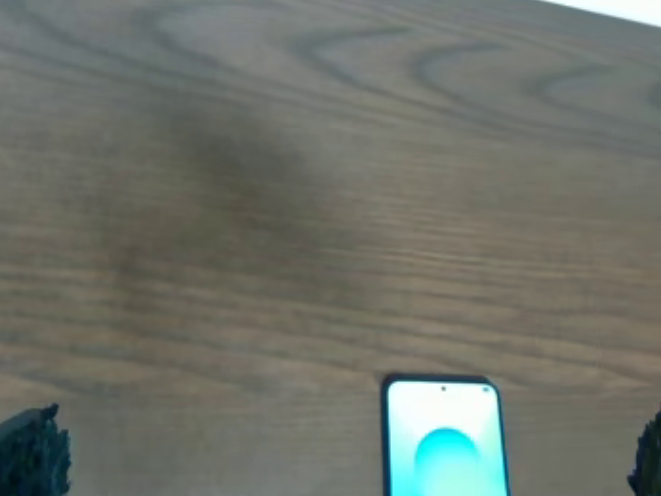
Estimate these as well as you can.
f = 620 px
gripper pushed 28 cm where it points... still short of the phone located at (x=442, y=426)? no
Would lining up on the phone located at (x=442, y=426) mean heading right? yes
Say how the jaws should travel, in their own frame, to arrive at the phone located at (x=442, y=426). 5.1 cm right, then 19.5 cm down, then 20.7 cm forward
